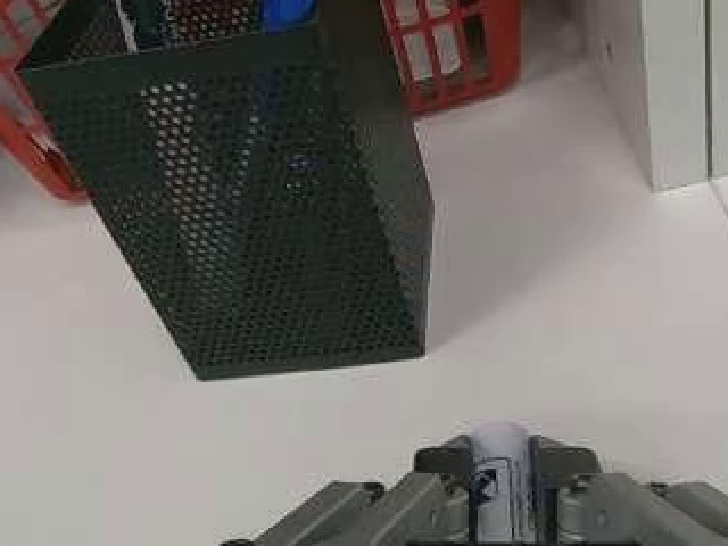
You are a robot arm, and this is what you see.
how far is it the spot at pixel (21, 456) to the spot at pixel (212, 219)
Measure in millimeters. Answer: 104mm.
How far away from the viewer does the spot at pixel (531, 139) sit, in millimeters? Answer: 324mm.
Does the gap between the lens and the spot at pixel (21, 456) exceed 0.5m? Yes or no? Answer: No.
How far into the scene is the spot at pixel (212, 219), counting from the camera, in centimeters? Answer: 23.3cm.
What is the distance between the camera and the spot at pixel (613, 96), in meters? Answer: 0.321m.
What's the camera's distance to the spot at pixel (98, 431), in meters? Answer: 0.277m.
